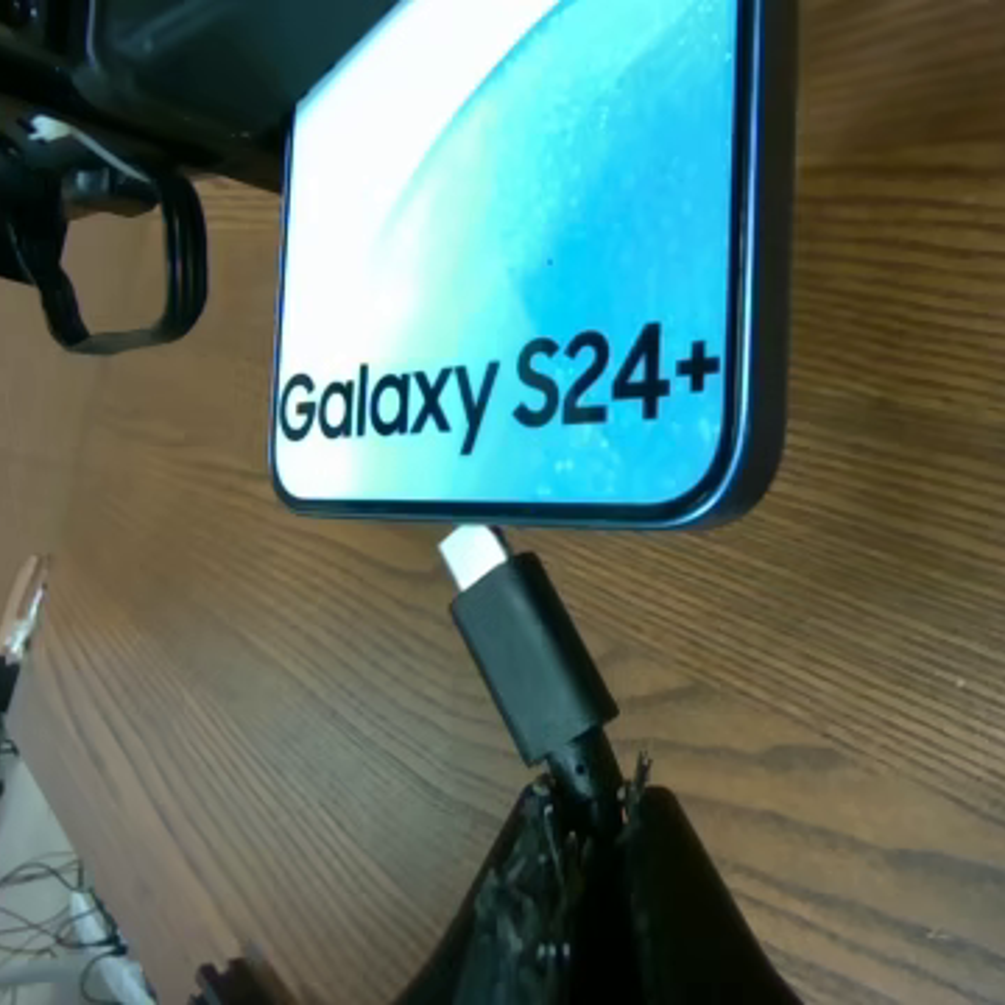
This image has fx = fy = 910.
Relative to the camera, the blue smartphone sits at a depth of 9.0 centimeters.
